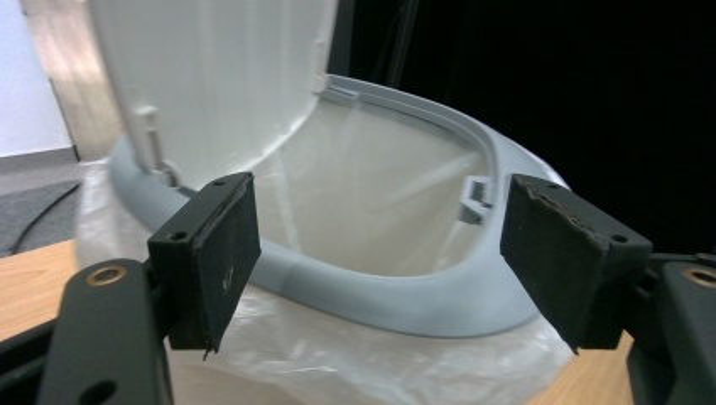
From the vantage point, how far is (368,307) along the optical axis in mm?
110

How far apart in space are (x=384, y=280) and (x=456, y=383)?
3.8 cm

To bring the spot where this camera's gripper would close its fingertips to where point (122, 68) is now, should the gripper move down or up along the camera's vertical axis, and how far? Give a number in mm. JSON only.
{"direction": "up", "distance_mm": 49}

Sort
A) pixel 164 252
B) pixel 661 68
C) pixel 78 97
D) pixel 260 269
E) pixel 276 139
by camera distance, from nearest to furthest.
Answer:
pixel 164 252 → pixel 260 269 → pixel 276 139 → pixel 661 68 → pixel 78 97

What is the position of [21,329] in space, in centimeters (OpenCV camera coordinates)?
(-30.3, 11.6, 32.8)

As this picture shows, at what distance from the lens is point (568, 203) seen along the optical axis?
8.8 centimetres

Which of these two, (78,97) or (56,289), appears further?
(78,97)

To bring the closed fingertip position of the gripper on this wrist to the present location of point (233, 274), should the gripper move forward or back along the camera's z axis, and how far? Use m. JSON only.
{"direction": "back", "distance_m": 0.025}

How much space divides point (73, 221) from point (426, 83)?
58.76 inches

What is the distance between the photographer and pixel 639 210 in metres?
1.086

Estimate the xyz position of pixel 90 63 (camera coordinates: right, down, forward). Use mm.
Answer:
(-1656, -864, 2256)

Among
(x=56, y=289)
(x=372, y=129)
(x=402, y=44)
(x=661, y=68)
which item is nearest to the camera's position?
(x=372, y=129)

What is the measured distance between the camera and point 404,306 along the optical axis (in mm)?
111

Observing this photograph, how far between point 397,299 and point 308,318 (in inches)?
1.11

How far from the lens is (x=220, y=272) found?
80mm

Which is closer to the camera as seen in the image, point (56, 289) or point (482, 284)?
point (482, 284)

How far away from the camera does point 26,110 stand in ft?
4.283

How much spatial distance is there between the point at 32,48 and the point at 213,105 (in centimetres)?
155.5

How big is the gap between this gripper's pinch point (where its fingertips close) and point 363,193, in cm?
17.9

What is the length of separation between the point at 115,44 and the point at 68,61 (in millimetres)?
2816

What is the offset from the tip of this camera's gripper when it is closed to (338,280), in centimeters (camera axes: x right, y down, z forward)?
(-1.6, 1.8, 0.1)

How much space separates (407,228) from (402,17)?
4.754ft

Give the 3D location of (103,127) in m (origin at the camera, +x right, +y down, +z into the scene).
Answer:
(-1.192, -0.352, 1.712)

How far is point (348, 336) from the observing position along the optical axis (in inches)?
4.39

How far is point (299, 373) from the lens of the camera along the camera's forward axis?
11.1 cm

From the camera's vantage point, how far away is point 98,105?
73.38 inches
